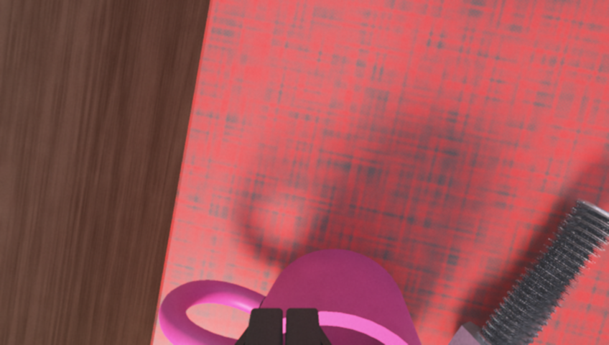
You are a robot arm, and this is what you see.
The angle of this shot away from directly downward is 8°.
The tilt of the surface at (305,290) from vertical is 2°.
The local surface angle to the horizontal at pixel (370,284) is 88°.
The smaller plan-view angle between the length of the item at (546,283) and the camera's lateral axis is 58°.
